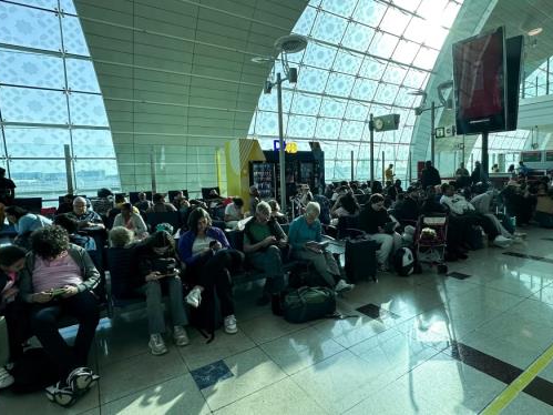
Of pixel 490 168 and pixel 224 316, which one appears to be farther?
pixel 490 168

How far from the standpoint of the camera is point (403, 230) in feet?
18.1

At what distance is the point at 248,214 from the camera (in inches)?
277

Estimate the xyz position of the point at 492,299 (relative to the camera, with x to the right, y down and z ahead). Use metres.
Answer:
(2.53, 1.07, 3.65)

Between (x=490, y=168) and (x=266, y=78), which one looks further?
(x=490, y=168)

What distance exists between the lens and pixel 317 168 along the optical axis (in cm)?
1192

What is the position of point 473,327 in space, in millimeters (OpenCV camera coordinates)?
(1896, 1158, 2987)

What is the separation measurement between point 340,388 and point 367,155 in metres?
20.9

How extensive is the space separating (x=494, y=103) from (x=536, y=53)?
22.6m

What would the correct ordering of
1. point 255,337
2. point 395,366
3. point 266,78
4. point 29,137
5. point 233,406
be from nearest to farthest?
1. point 233,406
2. point 395,366
3. point 255,337
4. point 29,137
5. point 266,78

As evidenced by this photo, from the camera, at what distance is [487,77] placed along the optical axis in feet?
24.8

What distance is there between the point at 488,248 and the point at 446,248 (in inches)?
50.9

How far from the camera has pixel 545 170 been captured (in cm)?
1396

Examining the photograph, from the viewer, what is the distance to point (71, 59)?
11.8 metres

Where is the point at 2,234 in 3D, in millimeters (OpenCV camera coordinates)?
(-5622, 556, 6048)

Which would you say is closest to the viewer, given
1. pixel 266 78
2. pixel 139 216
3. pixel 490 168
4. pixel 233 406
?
pixel 233 406

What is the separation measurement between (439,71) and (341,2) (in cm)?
1027

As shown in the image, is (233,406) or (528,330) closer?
(233,406)

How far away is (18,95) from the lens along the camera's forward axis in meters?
10.8

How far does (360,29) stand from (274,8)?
18.6ft

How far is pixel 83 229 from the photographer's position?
4364 millimetres

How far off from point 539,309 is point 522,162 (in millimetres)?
14738

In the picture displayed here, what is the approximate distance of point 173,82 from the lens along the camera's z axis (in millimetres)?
14285
